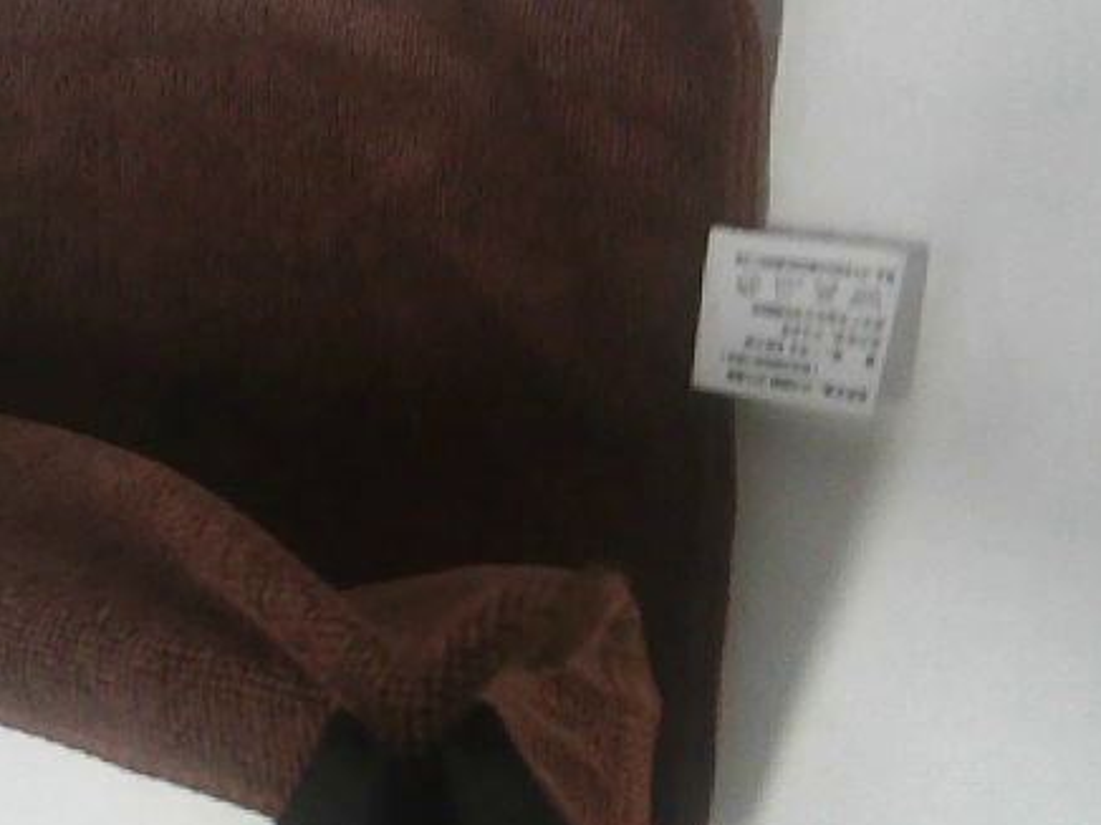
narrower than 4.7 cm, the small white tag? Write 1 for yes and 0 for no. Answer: 1
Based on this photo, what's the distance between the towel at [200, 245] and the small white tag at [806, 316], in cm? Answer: 11.7 cm
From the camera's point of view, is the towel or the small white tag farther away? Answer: the towel
